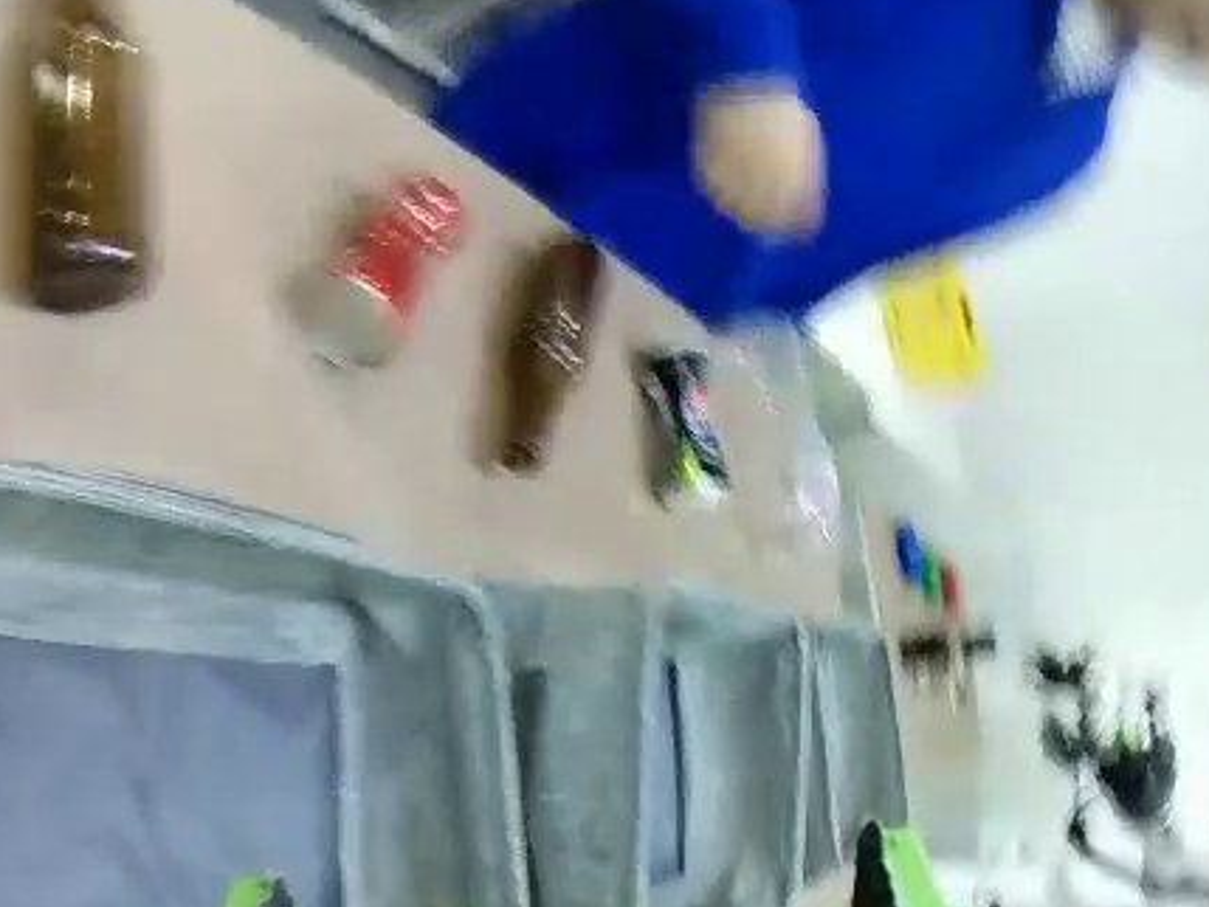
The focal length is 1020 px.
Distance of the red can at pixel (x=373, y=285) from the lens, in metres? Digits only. 0.48
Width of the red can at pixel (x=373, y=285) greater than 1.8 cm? Yes
